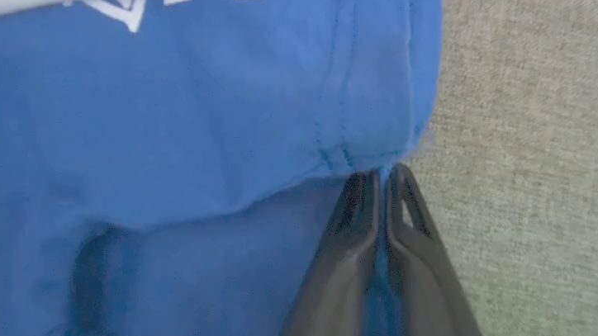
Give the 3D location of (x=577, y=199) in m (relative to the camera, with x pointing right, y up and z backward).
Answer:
(0.077, -0.009, -0.103)

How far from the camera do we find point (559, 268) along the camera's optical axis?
0.102 meters

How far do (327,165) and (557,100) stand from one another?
0.231ft

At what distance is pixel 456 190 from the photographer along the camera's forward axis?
0.354ft

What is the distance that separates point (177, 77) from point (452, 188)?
78 mm

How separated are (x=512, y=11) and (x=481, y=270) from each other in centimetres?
7.6

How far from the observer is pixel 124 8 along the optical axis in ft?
0.380

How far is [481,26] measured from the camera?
0.370 feet

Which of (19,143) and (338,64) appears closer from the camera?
(338,64)

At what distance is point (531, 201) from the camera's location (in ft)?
0.345

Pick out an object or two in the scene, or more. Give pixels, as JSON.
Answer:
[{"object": "garment", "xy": [126, 112]}]

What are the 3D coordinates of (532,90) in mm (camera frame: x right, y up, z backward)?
(67, 22, -108)

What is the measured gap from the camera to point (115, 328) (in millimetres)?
106

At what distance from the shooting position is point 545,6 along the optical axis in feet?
0.361

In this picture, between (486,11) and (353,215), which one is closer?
(353,215)

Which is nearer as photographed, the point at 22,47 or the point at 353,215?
the point at 353,215

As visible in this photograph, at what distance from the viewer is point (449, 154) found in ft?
0.360

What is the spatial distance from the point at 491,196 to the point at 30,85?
0.127 metres
